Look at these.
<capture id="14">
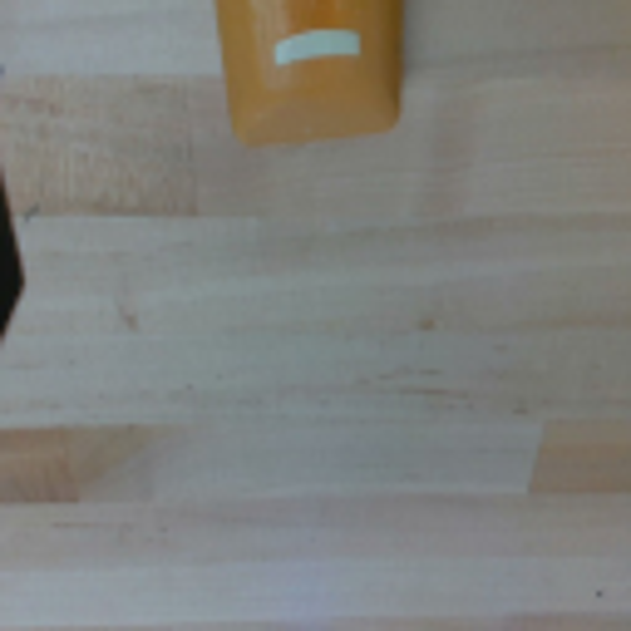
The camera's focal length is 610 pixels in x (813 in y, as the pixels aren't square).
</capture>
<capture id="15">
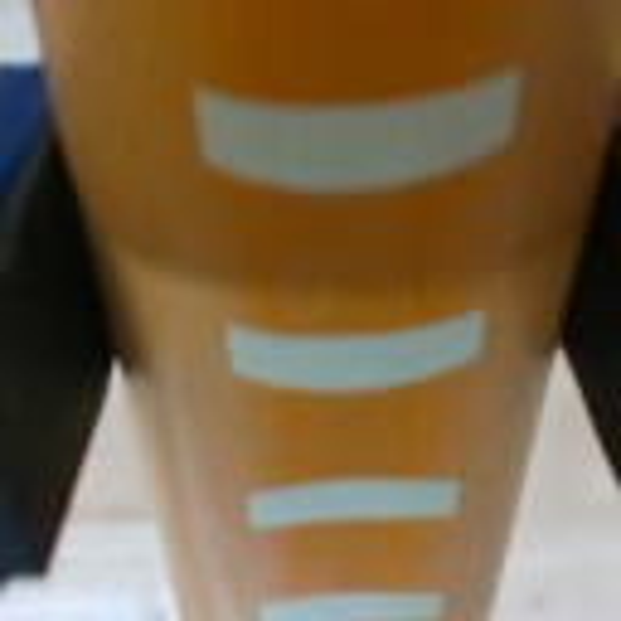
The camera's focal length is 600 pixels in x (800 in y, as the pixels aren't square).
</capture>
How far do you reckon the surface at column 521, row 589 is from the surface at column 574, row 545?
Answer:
1.8 cm
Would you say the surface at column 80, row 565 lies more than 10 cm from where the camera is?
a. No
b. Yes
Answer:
b. Yes
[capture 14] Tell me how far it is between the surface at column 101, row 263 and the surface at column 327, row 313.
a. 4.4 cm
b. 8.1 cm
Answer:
b. 8.1 cm
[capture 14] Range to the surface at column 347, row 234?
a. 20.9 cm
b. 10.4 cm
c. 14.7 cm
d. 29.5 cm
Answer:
a. 20.9 cm
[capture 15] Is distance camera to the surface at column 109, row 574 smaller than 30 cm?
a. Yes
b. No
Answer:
a. Yes
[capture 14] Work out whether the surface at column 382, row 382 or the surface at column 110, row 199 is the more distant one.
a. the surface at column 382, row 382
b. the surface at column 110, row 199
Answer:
a. the surface at column 382, row 382
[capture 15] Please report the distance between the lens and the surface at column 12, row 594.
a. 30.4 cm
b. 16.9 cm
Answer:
b. 16.9 cm
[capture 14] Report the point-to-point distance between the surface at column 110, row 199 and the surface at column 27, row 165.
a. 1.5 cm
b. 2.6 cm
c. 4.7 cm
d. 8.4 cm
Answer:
b. 2.6 cm
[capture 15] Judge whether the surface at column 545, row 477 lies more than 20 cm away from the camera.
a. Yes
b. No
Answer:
b. No
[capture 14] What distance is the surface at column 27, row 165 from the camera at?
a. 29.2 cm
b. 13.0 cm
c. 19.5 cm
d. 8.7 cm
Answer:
c. 19.5 cm
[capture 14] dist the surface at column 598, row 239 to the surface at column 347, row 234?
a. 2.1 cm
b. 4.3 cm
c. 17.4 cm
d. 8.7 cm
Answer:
d. 8.7 cm
